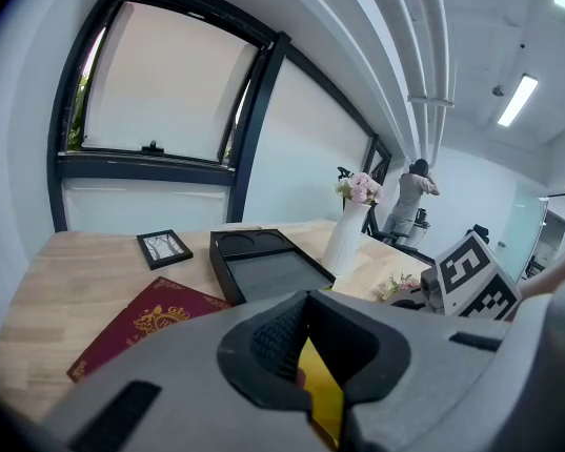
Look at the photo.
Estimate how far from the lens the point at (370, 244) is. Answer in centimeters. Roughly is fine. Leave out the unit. 79
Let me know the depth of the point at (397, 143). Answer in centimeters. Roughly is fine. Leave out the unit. 162
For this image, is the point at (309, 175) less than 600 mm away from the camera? nope
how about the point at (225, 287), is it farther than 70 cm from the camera nope
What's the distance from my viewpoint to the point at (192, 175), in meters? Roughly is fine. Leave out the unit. 0.71
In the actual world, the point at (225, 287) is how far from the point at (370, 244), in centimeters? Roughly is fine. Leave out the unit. 77
